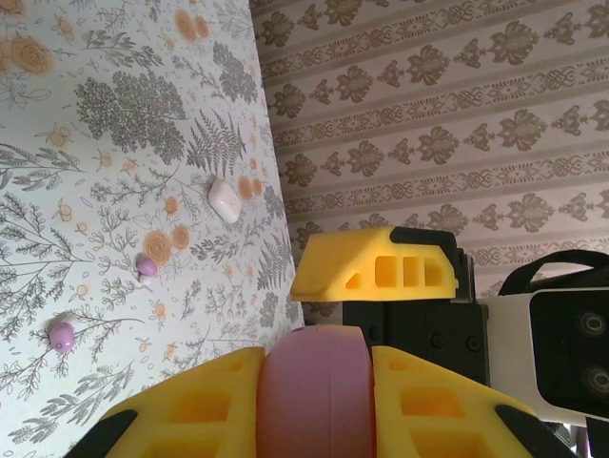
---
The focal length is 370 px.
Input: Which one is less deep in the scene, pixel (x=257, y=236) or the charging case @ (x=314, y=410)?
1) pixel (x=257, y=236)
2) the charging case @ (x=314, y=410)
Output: 2)
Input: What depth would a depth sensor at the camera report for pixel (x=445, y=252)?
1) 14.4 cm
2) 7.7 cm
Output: 1)
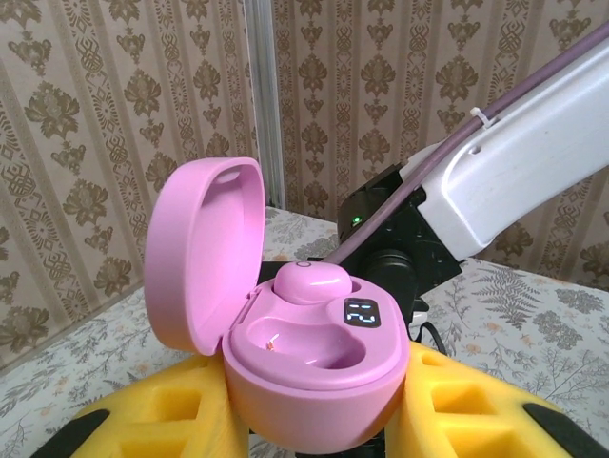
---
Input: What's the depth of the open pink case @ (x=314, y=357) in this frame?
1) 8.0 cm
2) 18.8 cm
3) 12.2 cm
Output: 1)
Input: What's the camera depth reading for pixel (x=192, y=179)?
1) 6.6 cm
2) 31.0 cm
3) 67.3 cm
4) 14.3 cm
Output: 1)
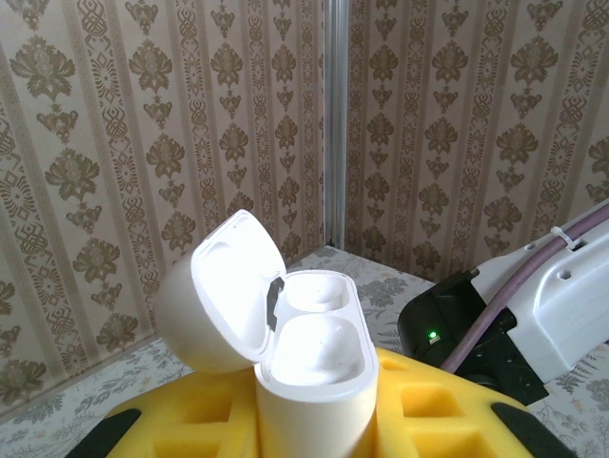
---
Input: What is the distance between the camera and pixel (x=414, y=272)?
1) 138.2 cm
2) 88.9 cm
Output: 2)
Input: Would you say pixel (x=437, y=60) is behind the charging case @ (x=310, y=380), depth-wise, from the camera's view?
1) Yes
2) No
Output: 1)
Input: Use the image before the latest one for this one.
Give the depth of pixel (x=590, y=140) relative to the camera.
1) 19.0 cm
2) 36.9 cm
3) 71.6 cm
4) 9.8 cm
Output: 1)
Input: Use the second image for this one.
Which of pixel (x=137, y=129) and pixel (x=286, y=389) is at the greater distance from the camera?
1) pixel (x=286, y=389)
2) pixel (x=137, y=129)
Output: 2)
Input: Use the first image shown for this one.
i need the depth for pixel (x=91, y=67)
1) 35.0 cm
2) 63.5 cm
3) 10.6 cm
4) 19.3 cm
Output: 1)
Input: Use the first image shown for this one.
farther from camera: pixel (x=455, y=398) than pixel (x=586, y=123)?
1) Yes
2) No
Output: 2)
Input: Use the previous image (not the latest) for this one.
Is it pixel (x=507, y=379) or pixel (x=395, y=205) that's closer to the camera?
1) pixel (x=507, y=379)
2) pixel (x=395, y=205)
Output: 2)
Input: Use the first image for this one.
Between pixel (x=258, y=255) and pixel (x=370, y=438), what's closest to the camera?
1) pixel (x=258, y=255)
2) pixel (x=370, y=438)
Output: 2)
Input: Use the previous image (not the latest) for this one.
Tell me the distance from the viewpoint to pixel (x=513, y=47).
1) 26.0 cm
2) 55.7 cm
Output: 2)
